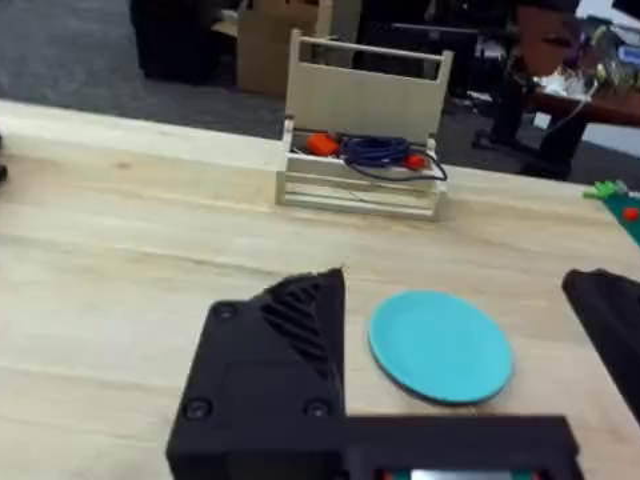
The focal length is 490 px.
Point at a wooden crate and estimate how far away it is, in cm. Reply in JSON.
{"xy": [363, 127], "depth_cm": 59.2}
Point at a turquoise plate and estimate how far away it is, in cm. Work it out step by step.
Position in the image: (440, 348)
Edges: (370, 348), (510, 348)
Span in pixels = 510 − 370 = 140 px
Physical span ≈ 11.6 cm
Depth = focal length × physical span / span in pixels = 490 × 11.6 / 140 = 40.6 cm
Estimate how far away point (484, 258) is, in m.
0.505
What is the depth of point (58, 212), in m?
0.468
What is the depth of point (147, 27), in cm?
300.3
